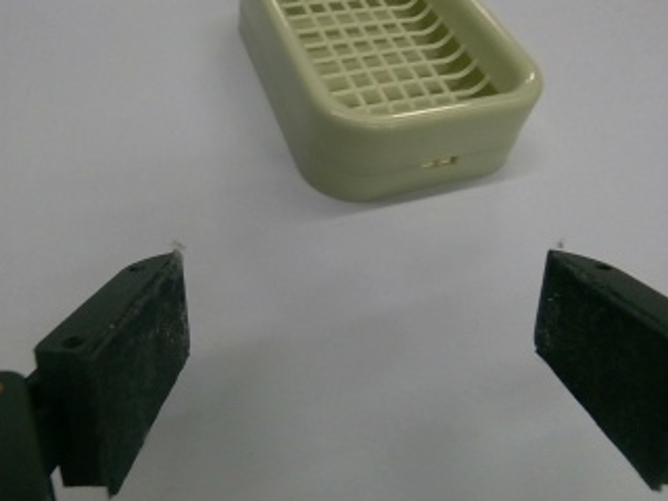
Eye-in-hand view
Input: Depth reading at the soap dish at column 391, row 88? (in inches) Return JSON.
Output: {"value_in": 6.7}
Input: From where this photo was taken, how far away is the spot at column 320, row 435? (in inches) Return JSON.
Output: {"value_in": 4.6}
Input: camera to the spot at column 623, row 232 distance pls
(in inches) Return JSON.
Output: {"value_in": 6.5}
